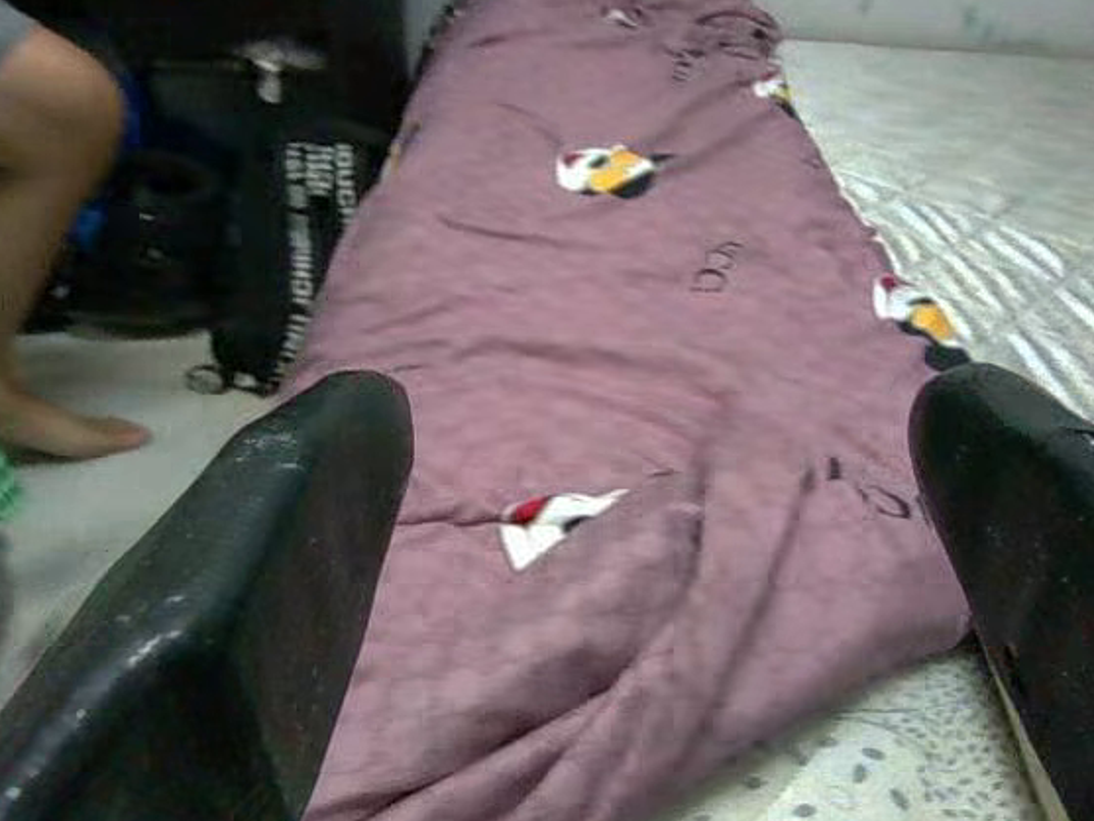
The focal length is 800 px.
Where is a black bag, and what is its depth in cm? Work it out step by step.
Location: (293, 207)
Edge pixels: (214, 392), (333, 122)
Size in pixels = sqrt((333 - 214)^2 + (392 - 122)^2) = 295 px
True size: about 40.6 cm
Depth = focal length * true size / size in pixels = 800 * 40.6 / 295 = 110.1 cm
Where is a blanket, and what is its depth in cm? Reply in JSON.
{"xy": [664, 545], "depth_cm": 30.5}
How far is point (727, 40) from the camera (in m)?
1.122
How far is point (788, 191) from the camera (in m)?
0.736
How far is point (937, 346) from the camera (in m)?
0.539
